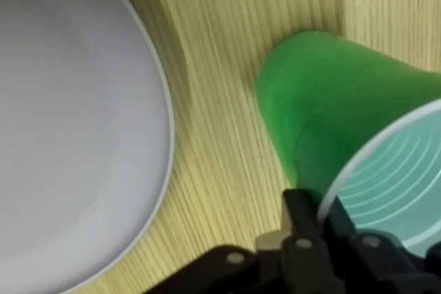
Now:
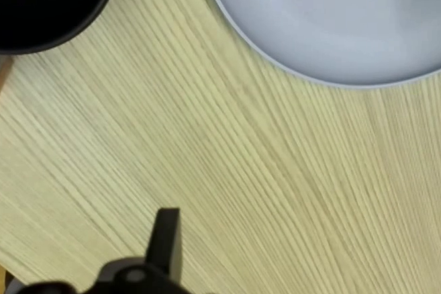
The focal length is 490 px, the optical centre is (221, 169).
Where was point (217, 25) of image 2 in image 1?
out of view
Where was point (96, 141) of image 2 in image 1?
out of view
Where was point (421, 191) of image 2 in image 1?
out of view
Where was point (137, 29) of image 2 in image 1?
out of view
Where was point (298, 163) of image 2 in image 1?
out of view
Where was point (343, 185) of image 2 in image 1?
out of view
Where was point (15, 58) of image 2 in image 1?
out of view
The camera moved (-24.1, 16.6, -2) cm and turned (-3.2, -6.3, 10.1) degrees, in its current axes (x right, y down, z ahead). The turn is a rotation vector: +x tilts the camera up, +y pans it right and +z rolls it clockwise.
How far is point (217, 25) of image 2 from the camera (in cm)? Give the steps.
Same point in image 1: out of view, so can't triangulate
Estimated depth ≈ 33.3 cm
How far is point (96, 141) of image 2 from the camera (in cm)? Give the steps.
Same point in image 1: out of view, so can't triangulate
Estimated depth ≈ 37.2 cm
